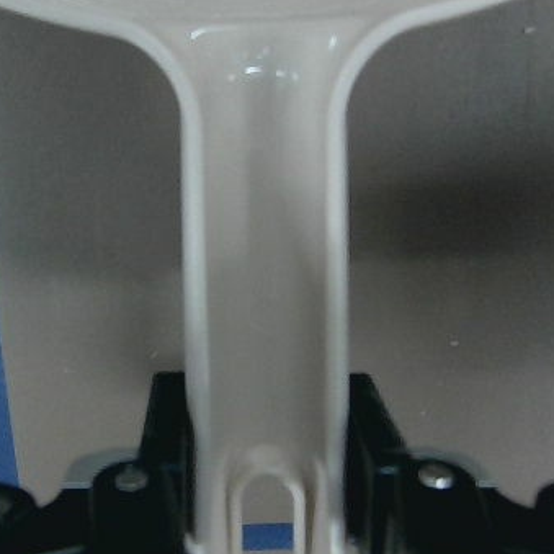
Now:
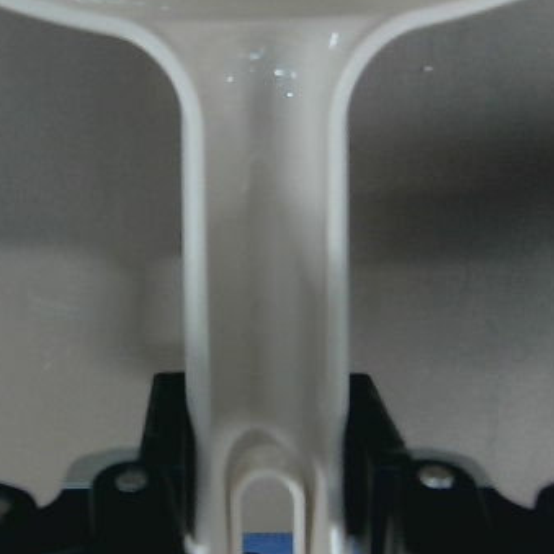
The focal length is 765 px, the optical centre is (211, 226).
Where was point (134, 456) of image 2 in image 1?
on the gripper
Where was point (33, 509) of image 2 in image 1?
on the gripper
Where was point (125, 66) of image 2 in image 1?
hidden
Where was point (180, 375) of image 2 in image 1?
on the gripper
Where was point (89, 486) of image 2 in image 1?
on the gripper
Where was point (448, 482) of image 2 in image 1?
on the gripper
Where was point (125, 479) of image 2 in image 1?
on the gripper
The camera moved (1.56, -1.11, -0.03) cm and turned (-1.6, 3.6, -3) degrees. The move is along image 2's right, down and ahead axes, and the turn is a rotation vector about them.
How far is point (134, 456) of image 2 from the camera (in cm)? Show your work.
Same point in image 1: it moves with the camera, so can't triangulate
Depth ≈ 11.7 cm
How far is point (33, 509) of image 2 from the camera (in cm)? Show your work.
Same point in image 1: it moves with the camera, so can't triangulate
Depth ≈ 10.6 cm
